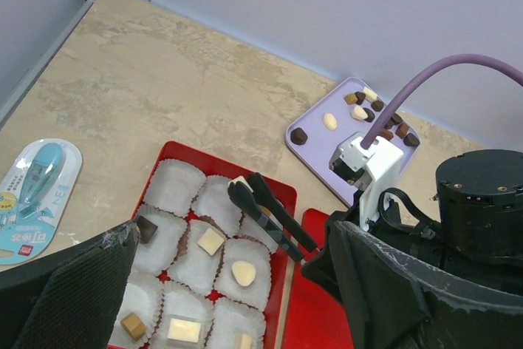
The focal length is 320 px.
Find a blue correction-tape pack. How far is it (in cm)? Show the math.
Location: (16, 221)
Endpoints: (0, 182), (57, 222)
Size in the image = √((57 − 0)² + (222 − 182)²) = 70 px
Real size ≈ 8.2 cm
Distance = focal length × real size ÷ size in the image = 320 × 8.2 ÷ 70 = 37.5 cm
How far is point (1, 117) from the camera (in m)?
0.419
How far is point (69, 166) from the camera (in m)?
0.412
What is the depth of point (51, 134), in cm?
42.6
